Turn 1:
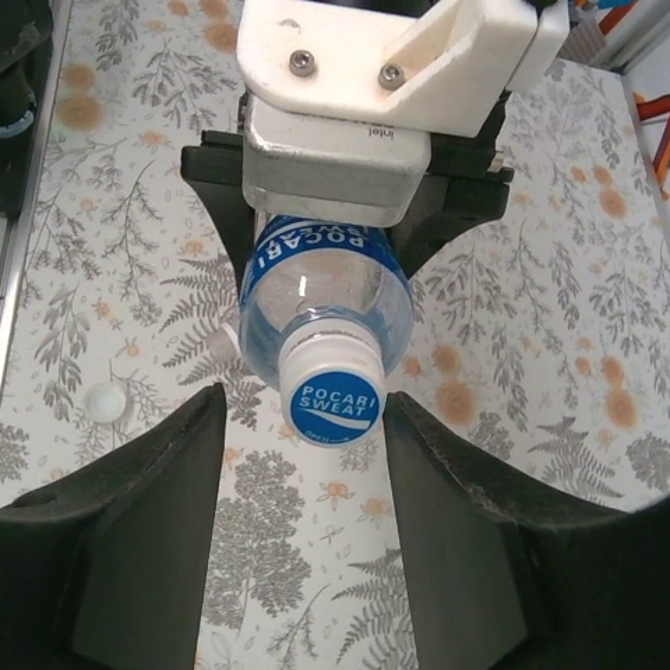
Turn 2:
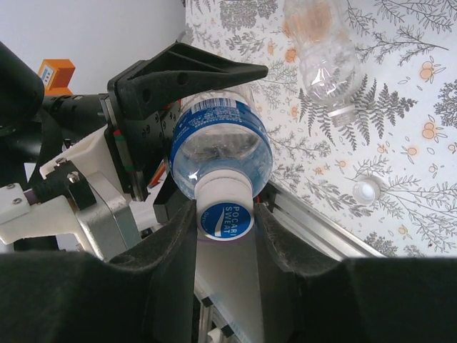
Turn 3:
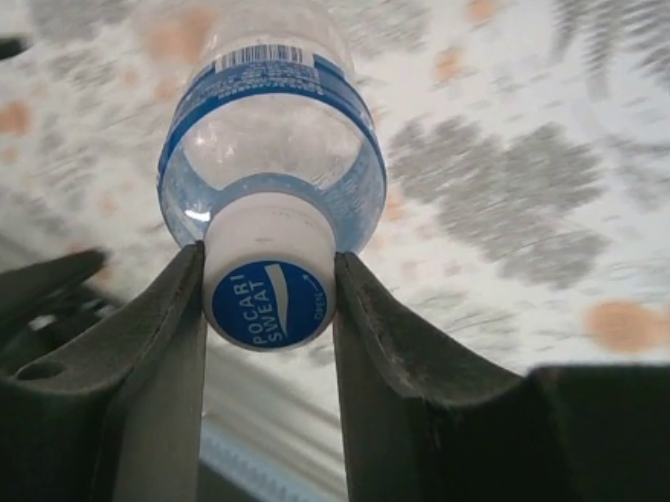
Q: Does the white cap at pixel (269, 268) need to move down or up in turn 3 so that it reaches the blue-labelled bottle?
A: up
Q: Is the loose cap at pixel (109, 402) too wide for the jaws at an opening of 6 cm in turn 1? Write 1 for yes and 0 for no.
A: 0
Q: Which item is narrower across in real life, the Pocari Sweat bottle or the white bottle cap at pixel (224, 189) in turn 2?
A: white bottle cap
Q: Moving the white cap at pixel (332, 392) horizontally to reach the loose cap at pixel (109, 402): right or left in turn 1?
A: left
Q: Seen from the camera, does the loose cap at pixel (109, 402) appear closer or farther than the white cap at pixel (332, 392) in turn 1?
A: farther
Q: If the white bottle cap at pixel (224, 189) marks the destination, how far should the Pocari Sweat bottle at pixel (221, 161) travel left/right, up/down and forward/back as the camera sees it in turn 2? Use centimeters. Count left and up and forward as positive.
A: [+0, -1, -2]
